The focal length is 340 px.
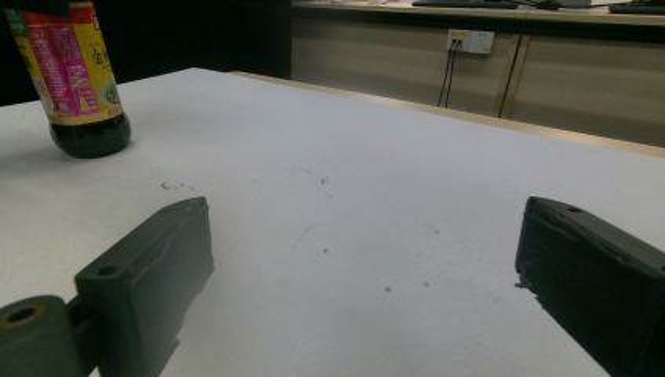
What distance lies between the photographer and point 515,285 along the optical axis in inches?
7.42

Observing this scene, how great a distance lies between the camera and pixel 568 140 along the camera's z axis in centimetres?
41.5

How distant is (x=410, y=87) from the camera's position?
153.6cm

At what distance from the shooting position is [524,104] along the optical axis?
1376 millimetres

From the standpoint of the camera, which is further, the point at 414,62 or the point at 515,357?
the point at 414,62

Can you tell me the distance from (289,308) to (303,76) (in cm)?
170.8

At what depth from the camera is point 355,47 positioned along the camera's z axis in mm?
1565

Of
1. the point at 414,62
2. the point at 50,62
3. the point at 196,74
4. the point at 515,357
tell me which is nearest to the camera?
the point at 515,357

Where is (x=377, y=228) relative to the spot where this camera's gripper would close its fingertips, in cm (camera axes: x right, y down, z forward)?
(2.2, 2.1, 12.1)

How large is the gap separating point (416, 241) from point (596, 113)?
56.70 inches

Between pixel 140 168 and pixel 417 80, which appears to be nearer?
pixel 140 168

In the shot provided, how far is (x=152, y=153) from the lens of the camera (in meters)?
0.335

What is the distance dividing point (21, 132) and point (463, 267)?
472 millimetres

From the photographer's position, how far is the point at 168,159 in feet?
1.062

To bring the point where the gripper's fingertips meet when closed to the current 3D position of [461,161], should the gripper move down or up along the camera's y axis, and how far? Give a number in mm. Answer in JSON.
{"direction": "up", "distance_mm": 32}

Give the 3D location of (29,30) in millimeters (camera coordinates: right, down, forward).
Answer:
(-234, -122, 263)

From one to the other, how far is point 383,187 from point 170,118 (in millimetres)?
295

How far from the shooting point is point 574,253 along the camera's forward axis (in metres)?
0.070

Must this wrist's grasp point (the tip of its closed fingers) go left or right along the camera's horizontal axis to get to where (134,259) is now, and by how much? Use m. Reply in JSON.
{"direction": "left", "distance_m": 0.046}

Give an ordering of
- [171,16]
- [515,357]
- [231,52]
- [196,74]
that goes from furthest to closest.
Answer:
[231,52]
[171,16]
[196,74]
[515,357]

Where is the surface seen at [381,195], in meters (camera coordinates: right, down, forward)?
(0.039, 0.006, 0.270)

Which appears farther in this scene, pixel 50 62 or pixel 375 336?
pixel 50 62

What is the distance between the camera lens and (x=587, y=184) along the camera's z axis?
0.954ft

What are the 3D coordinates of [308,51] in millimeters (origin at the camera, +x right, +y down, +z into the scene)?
(-117, -675, 1678)

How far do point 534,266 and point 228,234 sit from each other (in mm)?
185

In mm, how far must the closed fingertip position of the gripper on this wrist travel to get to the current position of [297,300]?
89

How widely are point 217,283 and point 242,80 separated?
18.86 inches
